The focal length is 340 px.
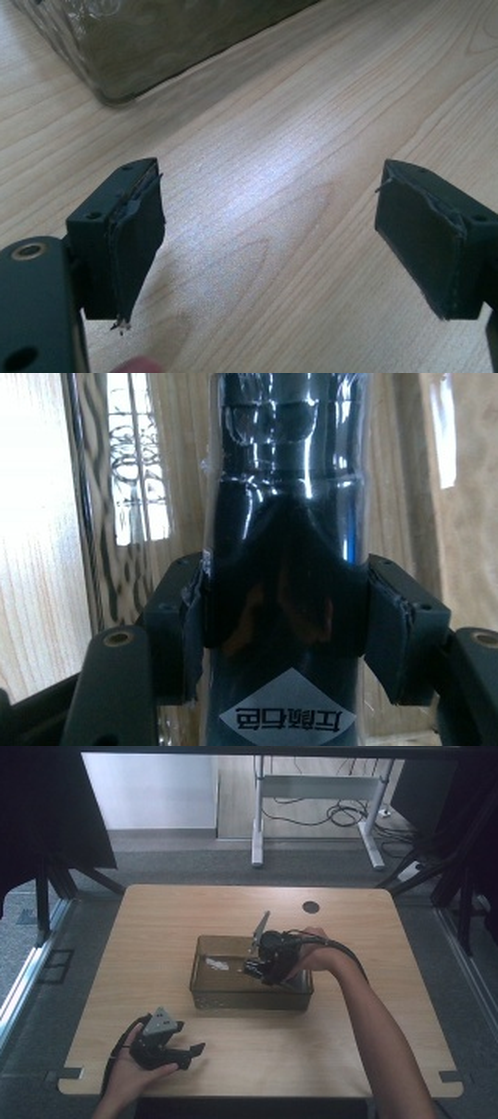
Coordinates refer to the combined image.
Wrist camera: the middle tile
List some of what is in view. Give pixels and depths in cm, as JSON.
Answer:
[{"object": "gripped dark packet", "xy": [288, 529], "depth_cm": 8.0}]

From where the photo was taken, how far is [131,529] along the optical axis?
16.9 cm

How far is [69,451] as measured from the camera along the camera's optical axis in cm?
16.7

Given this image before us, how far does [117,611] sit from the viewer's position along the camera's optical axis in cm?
16.9

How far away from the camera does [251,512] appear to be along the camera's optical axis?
0.081 meters

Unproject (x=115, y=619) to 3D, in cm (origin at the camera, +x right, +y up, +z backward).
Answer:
(-6.7, -3.0, -17.0)

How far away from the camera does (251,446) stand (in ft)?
0.264

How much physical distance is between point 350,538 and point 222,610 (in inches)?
1.45

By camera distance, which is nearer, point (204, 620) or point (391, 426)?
point (204, 620)

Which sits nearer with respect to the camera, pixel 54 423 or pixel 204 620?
pixel 204 620

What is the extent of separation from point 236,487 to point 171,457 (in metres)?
0.100

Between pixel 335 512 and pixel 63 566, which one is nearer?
pixel 335 512

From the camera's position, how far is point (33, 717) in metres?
0.062

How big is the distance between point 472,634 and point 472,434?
0.118 metres

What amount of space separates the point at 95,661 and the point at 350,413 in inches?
3.05

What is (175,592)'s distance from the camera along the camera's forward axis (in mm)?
80

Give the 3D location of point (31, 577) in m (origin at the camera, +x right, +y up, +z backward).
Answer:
(-0.108, -0.009, -0.167)

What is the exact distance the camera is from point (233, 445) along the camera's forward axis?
3.22 inches
